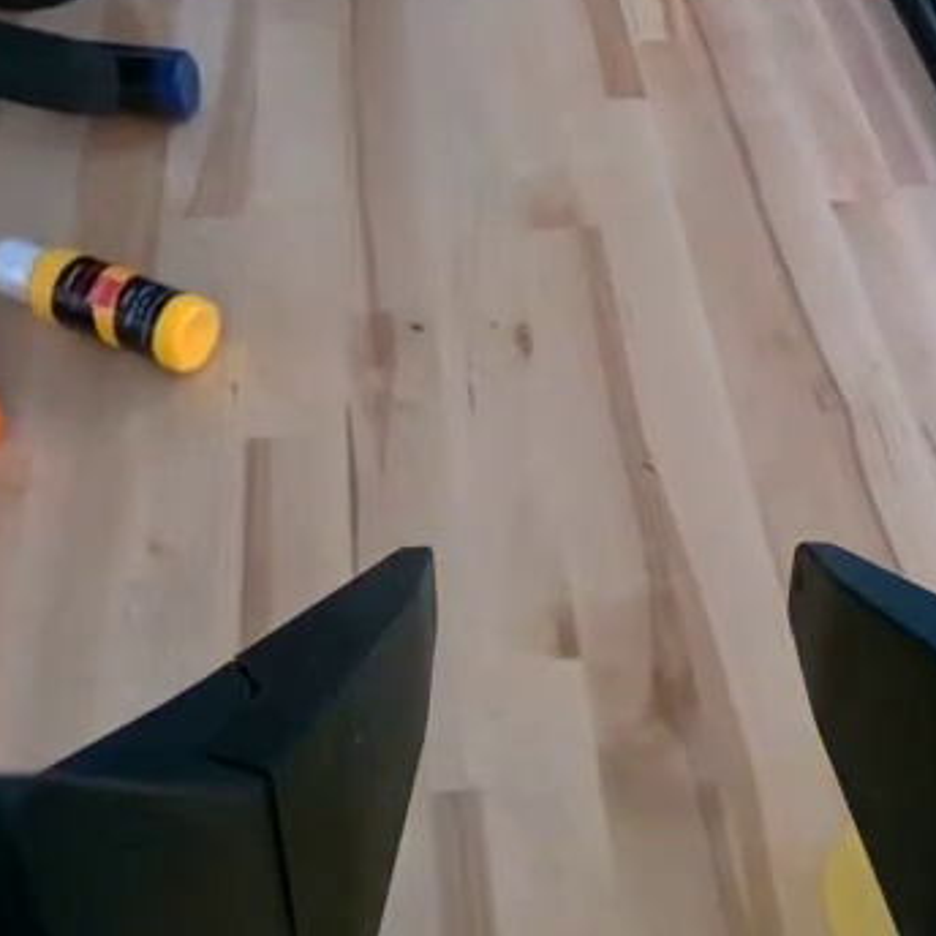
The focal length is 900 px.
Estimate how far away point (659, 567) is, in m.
0.376
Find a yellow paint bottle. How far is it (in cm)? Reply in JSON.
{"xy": [85, 295], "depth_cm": 38.0}
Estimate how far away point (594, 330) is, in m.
0.432
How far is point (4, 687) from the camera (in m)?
0.329
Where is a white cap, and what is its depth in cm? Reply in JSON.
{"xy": [14, 254], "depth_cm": 39.2}
